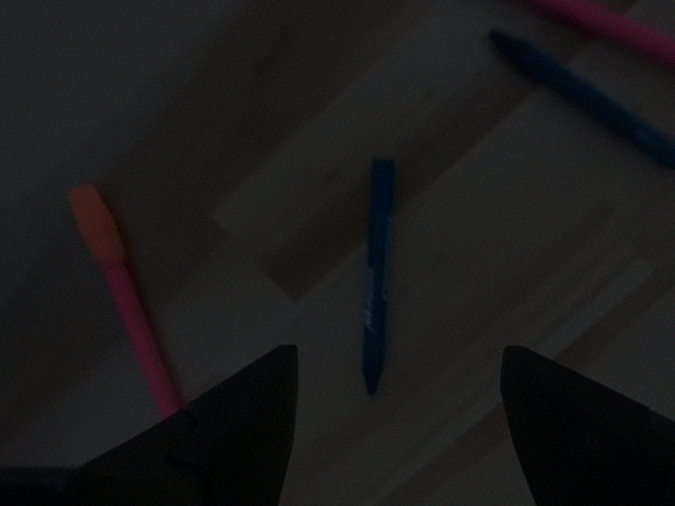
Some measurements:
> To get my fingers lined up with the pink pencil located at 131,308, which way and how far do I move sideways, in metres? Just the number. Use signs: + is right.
-0.089
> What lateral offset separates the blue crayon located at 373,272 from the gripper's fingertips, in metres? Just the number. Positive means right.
-0.007
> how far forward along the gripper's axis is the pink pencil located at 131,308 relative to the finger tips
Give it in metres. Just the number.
0.060
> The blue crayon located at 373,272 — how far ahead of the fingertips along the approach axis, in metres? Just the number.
0.074
